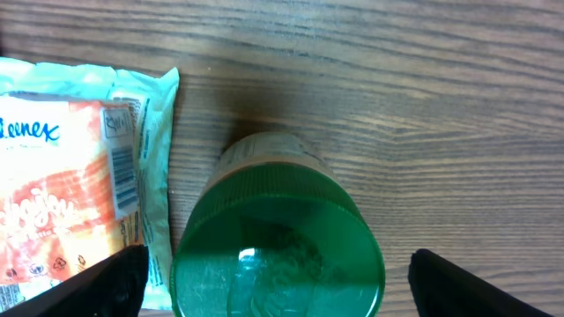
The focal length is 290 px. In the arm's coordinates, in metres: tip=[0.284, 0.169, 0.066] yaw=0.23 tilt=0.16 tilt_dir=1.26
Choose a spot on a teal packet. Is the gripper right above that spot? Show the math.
Teal packet: at (83, 82)
Going straight down, the gripper lands at: (278, 262)
Offset right in the image ≈ -0.088 m
Offset up in the image ≈ 0.057 m
Image right, in the arm's axes = (cos(yaw), sin(yaw)) = (cos(0.23), sin(0.23)) = (0.974, 0.228)
Image up, in the arm's axes = (-sin(yaw), cos(yaw)) = (-0.228, 0.974)
Move = offset right * image right + offset up * image up = -0.088 * (0.974, 0.228) + 0.057 * (-0.228, 0.974) = (-0.099, 0.035) m
New position = tip + move = (0.284, 0.169) + (-0.099, 0.035) = (0.185, 0.204) m
Length of the move = sqrt((-0.099)^2 + 0.035^2) = 0.105 m
Lined up (within 0.02 m)? 0.105 >= 0.02, so no
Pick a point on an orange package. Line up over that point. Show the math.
Orange package: at (69, 201)
Going straight down, the gripper lands at: (278, 262)
Offset right in the image ≈ -0.078 m
Offset up in the image ≈ 0.013 m
Image right, in the arm's axes = (cos(yaw), sin(yaw)) = (cos(0.23), sin(0.23)) = (0.974, 0.228)
Image up, in the arm's axes = (-sin(yaw), cos(yaw)) = (-0.228, 0.974)
Move = offset right * image right + offset up * image up = -0.078 * (0.974, 0.228) + 0.013 * (-0.228, 0.974) = (-0.079, -0.005) m
New position = tip + move = (0.284, 0.169) + (-0.079, -0.005) = (0.205, 0.164) m
Length of the move = sqrt((-0.079)^2 + (-0.005)^2) = 0.079 m
Lined up before the move (within 0.02 m)? 0.079 >= 0.02, so no
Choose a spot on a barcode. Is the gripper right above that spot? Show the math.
Barcode: at (122, 153)
Going straight down, the gripper lands at: (278, 262)
Offset right in the image ≈ -0.061 m
Offset up in the image ≈ 0.029 m
Image right, in the arm's axes = (cos(yaw), sin(yaw)) = (cos(0.23), sin(0.23)) = (0.974, 0.228)
Image up, in the arm's axes = (-sin(yaw), cos(yaw)) = (-0.228, 0.974)
Move = offset right * image right + offset up * image up = -0.061 * (0.974, 0.228) + 0.029 * (-0.228, 0.974) = (-0.066, 0.014) m
New position = tip + move = (0.284, 0.169) + (-0.066, 0.014) = (0.218, 0.183) m
Length of the move = sqrt((-0.066)^2 + 0.014^2) = 0.067 m
Lined up (within 0.02 m)? 0.067 >= 0.02, so no
